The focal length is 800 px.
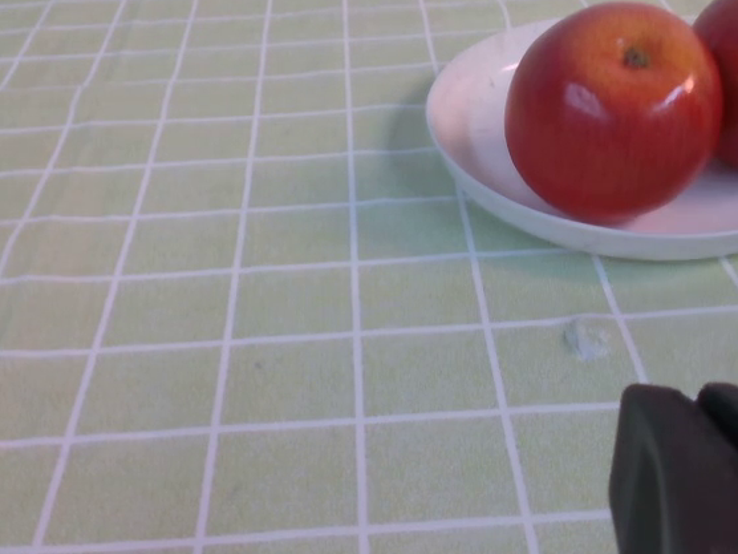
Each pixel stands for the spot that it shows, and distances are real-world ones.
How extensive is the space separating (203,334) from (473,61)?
20.7cm

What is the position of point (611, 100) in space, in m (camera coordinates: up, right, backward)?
(0.061, 0.084, -0.278)

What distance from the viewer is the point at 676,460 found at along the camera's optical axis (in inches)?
3.43

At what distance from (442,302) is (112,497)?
13.4 centimetres

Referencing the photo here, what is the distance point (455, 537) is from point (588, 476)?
4.6 cm

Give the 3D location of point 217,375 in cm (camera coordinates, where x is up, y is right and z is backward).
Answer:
(-3.5, -5.4, -28.5)

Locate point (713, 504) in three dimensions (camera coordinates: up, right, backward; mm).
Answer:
(-22, 33, -78)

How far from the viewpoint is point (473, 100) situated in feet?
1.324

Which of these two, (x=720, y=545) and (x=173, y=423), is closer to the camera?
(x=720, y=545)

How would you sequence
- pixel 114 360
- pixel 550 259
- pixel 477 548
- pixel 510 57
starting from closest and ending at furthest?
pixel 477 548
pixel 114 360
pixel 550 259
pixel 510 57

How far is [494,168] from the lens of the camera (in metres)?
0.366

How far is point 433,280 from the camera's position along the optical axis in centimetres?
31.5

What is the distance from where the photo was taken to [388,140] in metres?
0.391

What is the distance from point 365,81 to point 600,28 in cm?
17.1

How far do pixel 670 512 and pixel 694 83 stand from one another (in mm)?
240

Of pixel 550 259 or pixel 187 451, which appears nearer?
pixel 187 451

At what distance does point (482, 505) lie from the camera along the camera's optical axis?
0.241 meters

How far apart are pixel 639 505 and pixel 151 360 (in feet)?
0.729

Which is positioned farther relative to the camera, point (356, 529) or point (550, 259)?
point (550, 259)

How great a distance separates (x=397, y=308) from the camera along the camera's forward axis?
0.304m

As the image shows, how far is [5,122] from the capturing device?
0.423 meters

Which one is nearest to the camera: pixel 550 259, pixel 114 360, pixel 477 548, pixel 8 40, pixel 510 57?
pixel 477 548

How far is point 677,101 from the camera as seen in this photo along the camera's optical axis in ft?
0.913
